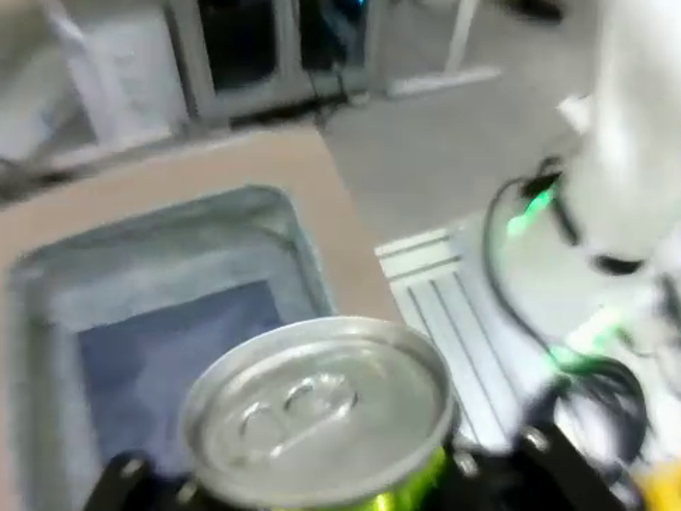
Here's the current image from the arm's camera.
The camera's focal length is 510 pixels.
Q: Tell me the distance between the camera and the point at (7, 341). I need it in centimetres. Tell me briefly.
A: Its depth is about 28.1 cm.
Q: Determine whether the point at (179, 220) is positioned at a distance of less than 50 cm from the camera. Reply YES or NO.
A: YES
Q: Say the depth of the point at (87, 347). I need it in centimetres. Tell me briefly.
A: Looks like 35.3 cm.
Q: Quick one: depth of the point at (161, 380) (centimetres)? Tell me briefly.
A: Roughly 34.8 cm from the viewpoint.
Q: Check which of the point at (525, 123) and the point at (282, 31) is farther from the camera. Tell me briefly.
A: My answer is the point at (525, 123).
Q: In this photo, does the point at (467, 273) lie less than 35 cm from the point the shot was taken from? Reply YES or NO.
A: NO
